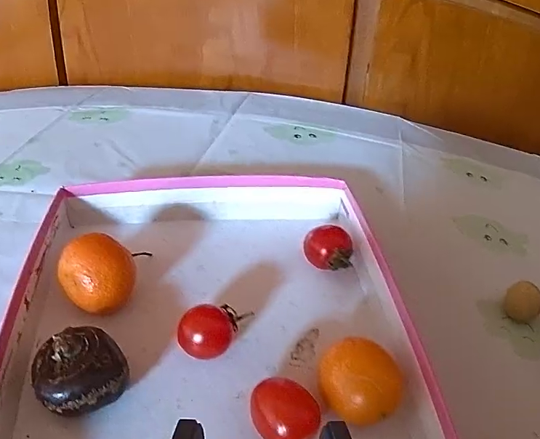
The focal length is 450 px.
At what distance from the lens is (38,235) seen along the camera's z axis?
22.7 cm

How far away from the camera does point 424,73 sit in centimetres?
46.8

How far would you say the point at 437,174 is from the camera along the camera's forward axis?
0.38 metres

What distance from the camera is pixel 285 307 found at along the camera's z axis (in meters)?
0.23

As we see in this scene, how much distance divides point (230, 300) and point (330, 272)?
63mm

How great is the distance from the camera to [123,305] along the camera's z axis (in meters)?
0.23

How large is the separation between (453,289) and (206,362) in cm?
16.3

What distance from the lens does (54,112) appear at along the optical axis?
45.1 cm

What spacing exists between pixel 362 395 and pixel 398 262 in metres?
0.13

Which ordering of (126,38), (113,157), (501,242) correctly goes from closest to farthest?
1. (501,242)
2. (113,157)
3. (126,38)

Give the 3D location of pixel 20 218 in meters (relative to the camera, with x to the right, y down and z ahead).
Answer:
(-0.182, -0.008, 0.293)

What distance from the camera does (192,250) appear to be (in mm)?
267

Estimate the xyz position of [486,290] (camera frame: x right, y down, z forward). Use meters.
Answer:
(0.143, 0.041, 0.268)

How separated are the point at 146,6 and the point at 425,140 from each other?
1.149 ft

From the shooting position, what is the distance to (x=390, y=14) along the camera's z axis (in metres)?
0.44

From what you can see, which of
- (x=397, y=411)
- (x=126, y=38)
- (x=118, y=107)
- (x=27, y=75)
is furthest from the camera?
(x=27, y=75)

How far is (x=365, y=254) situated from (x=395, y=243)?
5.9 cm

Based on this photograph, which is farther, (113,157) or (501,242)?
(113,157)

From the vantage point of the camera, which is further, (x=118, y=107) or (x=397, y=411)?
(x=118, y=107)

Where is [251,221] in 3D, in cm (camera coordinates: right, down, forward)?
(-1.2, 0.1, 29.3)

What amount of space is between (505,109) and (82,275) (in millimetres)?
477

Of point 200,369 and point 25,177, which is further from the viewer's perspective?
point 25,177

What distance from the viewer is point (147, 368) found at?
0.20 meters
